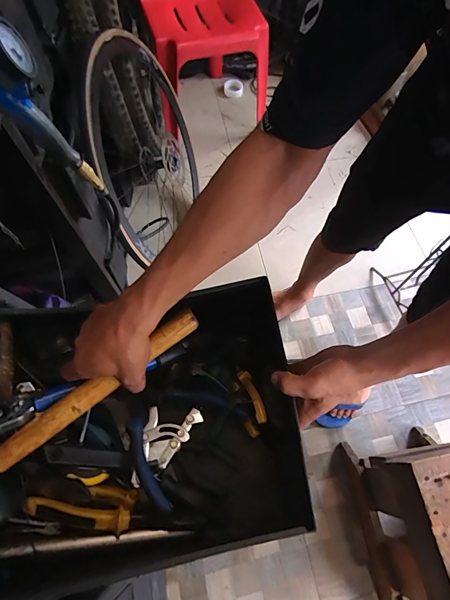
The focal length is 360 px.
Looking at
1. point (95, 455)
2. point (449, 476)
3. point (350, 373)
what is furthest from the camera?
point (449, 476)

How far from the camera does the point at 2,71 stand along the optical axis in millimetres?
409

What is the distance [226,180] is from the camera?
0.35 meters

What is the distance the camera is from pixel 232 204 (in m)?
0.36

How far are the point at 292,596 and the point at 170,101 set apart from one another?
1456mm

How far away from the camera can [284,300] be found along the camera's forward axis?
113.2 centimetres

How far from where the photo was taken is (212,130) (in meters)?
1.60

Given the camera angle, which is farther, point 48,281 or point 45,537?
point 48,281

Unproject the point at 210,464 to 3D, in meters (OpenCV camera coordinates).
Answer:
(-0.017, 0.221, 0.503)

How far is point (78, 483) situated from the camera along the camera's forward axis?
0.47 m

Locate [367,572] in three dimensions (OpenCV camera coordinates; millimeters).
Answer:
(365, 688, 927)

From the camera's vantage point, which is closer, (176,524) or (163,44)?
(176,524)

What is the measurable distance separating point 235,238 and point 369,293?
0.99 metres

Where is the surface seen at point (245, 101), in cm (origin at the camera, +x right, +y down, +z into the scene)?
(9.8, -90.9, 160.6)

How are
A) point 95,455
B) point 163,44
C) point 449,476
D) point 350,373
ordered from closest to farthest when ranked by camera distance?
point 350,373
point 95,455
point 449,476
point 163,44

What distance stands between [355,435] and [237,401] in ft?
2.41

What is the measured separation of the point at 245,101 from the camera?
1.61 m

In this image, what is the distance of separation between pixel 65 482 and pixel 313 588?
0.80 metres

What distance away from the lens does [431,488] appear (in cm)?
64.5

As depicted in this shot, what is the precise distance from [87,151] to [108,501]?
715 millimetres

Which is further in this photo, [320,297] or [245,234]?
[320,297]

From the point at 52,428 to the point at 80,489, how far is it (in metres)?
0.09

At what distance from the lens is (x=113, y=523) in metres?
0.43
